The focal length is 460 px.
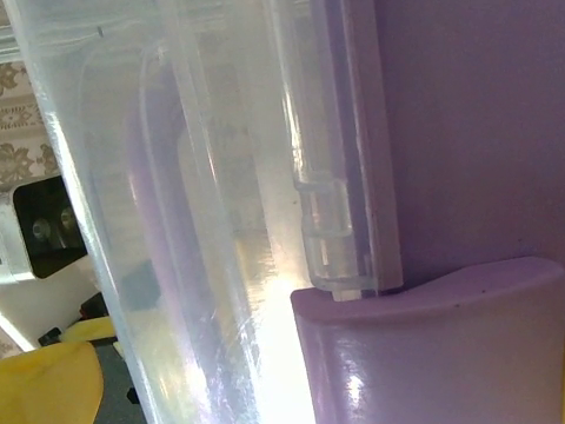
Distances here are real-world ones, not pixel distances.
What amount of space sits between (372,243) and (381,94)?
0.083 feet

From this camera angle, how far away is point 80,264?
23.1 cm

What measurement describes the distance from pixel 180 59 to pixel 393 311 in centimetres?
5.7

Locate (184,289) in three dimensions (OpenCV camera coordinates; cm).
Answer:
(-2.2, 1.7, 10.4)

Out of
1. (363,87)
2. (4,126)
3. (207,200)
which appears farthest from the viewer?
(4,126)

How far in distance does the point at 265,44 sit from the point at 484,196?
4.6 cm

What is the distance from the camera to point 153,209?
0.319 feet

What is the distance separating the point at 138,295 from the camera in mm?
107

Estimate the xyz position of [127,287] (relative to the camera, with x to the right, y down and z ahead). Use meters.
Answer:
(-0.035, 0.017, 0.107)

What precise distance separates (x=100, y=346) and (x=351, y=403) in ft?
0.310

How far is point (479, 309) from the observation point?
74 mm

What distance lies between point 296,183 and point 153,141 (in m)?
0.030

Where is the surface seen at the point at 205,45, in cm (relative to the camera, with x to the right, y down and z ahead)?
(-1.3, -2.9, 7.9)

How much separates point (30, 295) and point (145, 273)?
14.1cm

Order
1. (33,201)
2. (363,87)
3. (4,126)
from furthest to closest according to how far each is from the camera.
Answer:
(4,126) → (33,201) → (363,87)

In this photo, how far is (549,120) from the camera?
0.244ft

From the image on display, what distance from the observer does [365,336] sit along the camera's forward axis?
0.078 metres

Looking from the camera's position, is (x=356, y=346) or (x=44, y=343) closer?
(x=356, y=346)

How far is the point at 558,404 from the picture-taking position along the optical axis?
0.085 meters

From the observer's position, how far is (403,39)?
7.0 cm

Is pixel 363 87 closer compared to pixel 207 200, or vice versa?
pixel 363 87

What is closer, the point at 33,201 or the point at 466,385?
the point at 466,385

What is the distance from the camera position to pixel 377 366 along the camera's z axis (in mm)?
79
